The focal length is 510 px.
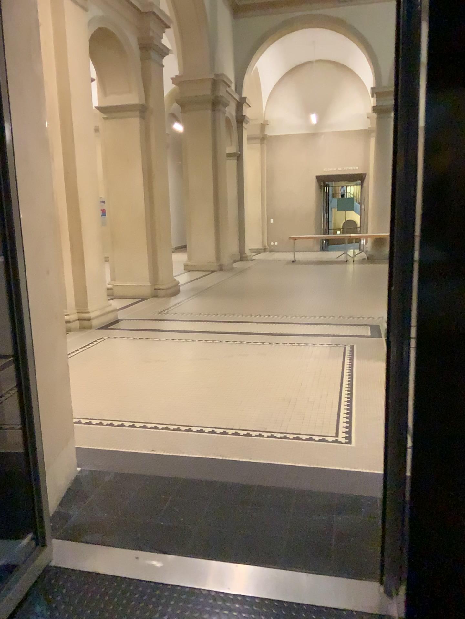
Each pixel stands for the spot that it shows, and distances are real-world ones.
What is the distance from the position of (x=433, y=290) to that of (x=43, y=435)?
1.95 metres

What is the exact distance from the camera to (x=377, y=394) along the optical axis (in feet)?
12.8

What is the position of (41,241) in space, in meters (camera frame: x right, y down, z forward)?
(-0.88, -0.30, 2.36)

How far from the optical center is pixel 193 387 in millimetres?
4191

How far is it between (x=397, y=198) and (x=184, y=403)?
2582mm

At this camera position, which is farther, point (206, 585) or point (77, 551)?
point (77, 551)

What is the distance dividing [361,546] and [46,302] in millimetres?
1778

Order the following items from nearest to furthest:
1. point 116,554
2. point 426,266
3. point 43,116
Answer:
point 426,266, point 116,554, point 43,116

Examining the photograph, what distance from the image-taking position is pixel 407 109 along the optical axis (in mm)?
1584

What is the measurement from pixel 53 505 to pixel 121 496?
322 millimetres

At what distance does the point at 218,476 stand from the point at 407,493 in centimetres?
150

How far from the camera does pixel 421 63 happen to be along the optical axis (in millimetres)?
1502

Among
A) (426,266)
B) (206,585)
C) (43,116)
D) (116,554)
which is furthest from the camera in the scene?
(43,116)

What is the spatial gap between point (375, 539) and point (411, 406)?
0.99 m

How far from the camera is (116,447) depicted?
3154mm

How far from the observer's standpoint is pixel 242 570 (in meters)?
2.01

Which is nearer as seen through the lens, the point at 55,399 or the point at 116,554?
the point at 116,554

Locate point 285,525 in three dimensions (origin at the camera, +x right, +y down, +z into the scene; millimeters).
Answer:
(234, 973, 2299)

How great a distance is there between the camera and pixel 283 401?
382cm

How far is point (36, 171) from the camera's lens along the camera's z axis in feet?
7.52

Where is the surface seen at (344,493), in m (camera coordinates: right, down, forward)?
(0.55, 0.92, 2.54)

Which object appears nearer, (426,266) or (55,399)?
(426,266)

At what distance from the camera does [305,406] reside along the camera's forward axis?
3705 millimetres
